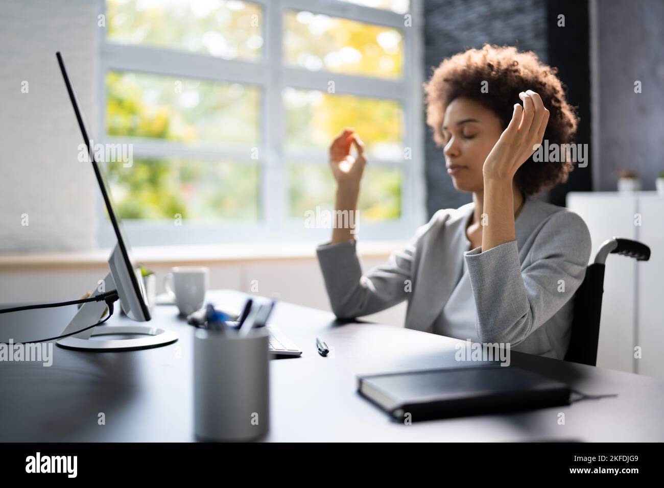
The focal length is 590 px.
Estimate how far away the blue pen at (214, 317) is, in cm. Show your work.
Edges: (211, 303), (211, 330)
True size across the view ≈ 2.9 cm
Size in the image = 330 - 303 = 27 px
Depth = focal length × true size / size in the image = 590 × 2.9 / 27 = 63.4 cm
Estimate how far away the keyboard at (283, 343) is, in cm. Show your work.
Edges: (267, 328), (299, 357)
True size across the view ≈ 8.1 cm
Size in the image = √((299 - 267)² + (357 - 328)²) = 43 px
Depth = focal length × true size / size in the image = 590 × 8.1 / 43 = 111.1 cm
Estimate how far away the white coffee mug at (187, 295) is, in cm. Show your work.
Edges: (185, 267), (185, 317)
True size across the view ≈ 13.4 cm
Size in the image = 317 - 267 = 50 px
Depth = focal length × true size / size in the image = 590 × 13.4 / 50 = 158.1 cm
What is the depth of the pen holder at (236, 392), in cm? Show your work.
Edges: (231, 330), (231, 442)
True size across the view ≈ 11.9 cm
Size in the image = 442 - 330 = 112 px
Depth = focal length × true size / size in the image = 590 × 11.9 / 112 = 62.7 cm
